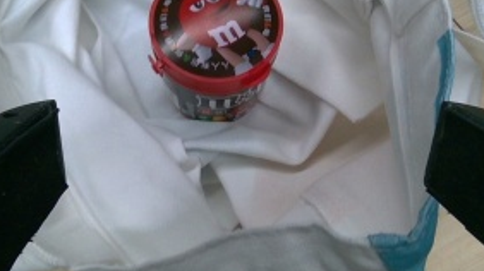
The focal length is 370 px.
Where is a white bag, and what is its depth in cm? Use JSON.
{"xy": [261, 213], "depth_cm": 20.2}
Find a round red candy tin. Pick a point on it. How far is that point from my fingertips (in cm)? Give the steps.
Where the fingertips would meet: at (251, 120), depth ≈ 11.2 cm
Round red candy tin: at (217, 26), depth ≈ 17.3 cm
Ahead = object depth − fingertip depth = 17.3 − 11.2 = 6.1 cm
Right of the fingertips ≈ -1.0 cm
Down from the fingertips ≈ -4.2 cm
Straight-line distance = √(ahead² + right² + down²) = √(6.1² + (-1.0)² + (-4.2)²) = 7.5 cm
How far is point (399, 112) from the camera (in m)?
0.15
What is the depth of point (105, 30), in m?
0.27
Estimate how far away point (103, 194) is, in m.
0.17
